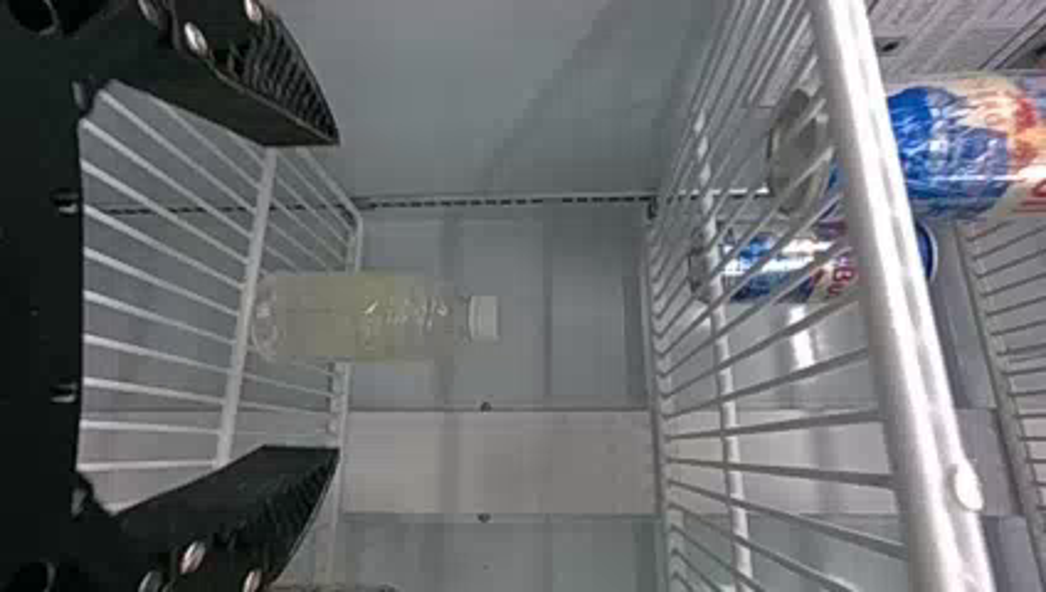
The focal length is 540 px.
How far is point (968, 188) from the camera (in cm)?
18.3
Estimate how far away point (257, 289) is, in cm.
33.4
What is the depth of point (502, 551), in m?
0.450
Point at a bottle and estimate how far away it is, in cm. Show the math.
Pixel: (368, 314)
Endpoints: (252, 315), (497, 315)
Apparent span = 497 − 252 = 245 px
Physical span ≈ 15.1 cm
Distance = focal length × physical span ÷ apparent span = 540 × 15.1 ÷ 245 = 33.3 cm
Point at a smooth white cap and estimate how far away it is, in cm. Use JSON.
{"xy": [482, 302], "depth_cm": 33.6}
